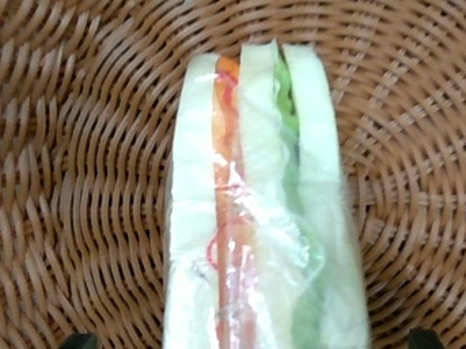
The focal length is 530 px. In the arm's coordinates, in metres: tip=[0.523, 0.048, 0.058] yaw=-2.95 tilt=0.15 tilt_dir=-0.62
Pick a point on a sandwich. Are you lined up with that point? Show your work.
Sandwich: pixel (265, 288)
Spot straight below the gripper: (250, 315)
Error right in the picture ≈ 0.010 m
Error up in the picture ≈ 0.020 m
Picture right, in the arm's axes = (cos(yaw), sin(yaw)) = (cos(-2.95), sin(-2.95)) = (-0.982, -0.190)
Picture up, in the arm's axes = (-sin(yaw), cos(yaw)) = (0.190, -0.982)
Move = error right * picture right + error up * picture up = 0.010 * (-0.982, -0.190) + 0.020 * (0.190, -0.982) = (-0.006, -0.022) m
New position = tip + move = (0.523, 0.048) + (-0.006, -0.022) = (0.517, 0.026) m
Length of the move = sqrt((-0.006)^2 + (-0.022)^2) = 0.023 m
Lined up (within 0.02 m)? 0.023 >= 0.02, so no
